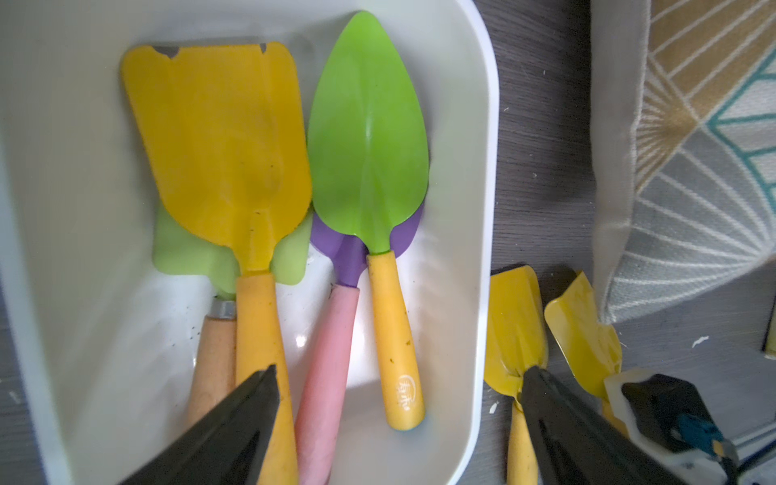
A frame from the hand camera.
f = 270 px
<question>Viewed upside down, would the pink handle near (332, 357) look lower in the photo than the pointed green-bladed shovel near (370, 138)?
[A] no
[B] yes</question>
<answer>[A]</answer>
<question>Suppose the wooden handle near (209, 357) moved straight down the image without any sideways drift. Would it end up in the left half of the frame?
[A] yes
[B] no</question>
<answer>[A]</answer>
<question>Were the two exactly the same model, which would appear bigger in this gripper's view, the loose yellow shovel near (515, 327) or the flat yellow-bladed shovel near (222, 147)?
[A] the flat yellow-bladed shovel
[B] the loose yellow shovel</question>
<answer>[A]</answer>
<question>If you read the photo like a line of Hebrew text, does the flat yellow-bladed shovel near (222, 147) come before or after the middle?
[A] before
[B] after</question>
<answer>[B]</answer>
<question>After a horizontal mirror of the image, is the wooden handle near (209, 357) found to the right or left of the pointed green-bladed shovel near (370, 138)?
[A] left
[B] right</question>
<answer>[B]</answer>
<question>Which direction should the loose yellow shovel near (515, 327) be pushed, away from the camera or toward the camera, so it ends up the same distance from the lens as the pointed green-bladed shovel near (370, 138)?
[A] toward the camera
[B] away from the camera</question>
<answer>[A]</answer>
